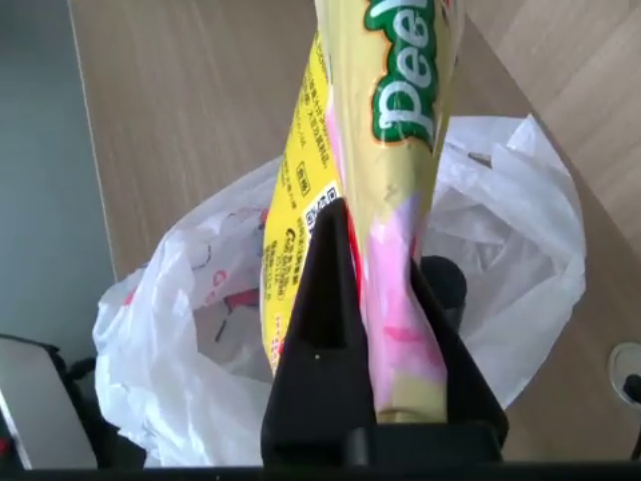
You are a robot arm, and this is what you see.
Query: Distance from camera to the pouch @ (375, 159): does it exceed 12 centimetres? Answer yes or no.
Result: No.
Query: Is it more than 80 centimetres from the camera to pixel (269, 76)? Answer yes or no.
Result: No.
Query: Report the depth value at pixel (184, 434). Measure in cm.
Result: 20.8 centimetres.
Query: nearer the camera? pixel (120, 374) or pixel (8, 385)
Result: Pixel (120, 374).
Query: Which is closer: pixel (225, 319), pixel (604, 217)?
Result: Pixel (225, 319).
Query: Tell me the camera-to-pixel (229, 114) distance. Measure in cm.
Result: 42.8 centimetres.
